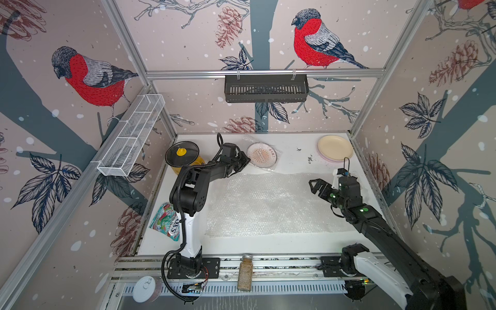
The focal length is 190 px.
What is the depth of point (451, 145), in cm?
61.0
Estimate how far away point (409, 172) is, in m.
0.79
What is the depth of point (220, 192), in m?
0.95
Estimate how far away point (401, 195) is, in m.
0.86
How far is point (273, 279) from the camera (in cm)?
72.6
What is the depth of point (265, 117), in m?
1.20
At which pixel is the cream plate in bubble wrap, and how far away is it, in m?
(332, 147), 1.138 m
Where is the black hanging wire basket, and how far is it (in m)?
(293, 88), 0.958 m
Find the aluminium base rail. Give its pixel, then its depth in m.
(274, 275), 0.733 m
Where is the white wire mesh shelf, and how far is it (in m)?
(119, 160), 0.708 m
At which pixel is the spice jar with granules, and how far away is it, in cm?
(244, 282), 67.3 cm
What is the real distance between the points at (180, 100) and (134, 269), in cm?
84.0
